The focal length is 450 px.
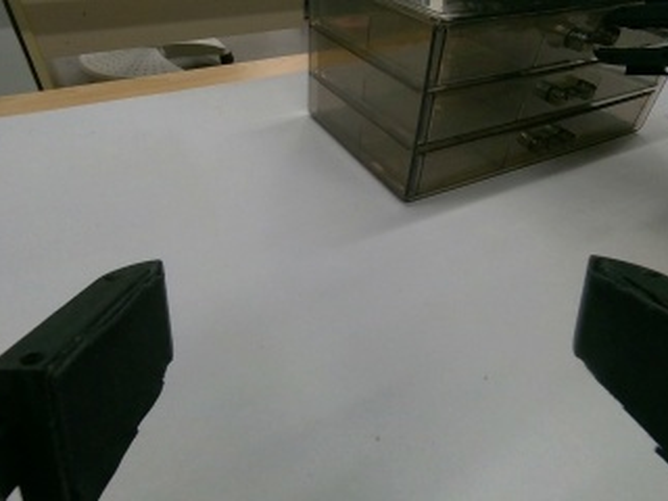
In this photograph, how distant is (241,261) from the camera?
0.236 m

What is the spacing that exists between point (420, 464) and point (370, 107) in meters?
0.202

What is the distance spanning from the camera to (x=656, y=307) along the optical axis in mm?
73

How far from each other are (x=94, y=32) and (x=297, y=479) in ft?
4.596

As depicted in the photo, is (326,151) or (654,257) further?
(326,151)

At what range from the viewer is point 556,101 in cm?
29.2

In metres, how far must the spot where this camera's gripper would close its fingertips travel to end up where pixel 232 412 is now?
0.094

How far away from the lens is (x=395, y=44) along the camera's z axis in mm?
243

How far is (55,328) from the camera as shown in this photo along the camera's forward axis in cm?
6.6

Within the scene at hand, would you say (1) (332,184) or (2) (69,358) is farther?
(1) (332,184)

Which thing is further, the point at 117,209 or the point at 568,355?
the point at 117,209

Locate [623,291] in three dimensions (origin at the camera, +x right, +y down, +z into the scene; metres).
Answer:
(0.050, 0.007, 0.079)

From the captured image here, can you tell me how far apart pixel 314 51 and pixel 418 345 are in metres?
0.219

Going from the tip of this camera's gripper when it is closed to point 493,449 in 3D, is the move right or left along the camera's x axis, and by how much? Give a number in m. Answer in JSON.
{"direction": "right", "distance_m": 0.052}

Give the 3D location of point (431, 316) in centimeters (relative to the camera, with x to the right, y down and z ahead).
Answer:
(4.5, 3.1, 21.5)

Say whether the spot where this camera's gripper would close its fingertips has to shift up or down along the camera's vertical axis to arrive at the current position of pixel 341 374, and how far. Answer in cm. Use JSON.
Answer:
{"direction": "down", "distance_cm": 4.4}

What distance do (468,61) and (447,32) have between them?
0.082 feet

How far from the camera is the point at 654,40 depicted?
0.996 feet

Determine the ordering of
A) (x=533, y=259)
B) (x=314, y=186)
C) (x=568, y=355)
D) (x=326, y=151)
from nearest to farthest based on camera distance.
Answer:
(x=568, y=355) < (x=533, y=259) < (x=314, y=186) < (x=326, y=151)

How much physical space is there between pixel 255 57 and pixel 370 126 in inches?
81.94

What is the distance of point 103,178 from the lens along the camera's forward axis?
28.4 centimetres

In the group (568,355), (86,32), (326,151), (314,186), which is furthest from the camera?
(86,32)

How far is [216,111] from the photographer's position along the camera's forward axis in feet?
1.173

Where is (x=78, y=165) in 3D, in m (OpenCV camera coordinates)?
(-0.168, -0.056, 0.293)

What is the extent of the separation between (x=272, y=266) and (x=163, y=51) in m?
1.967

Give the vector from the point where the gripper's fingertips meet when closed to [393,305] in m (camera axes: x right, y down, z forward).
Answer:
(0.021, 0.019, 0.105)

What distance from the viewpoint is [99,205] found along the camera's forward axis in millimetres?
264
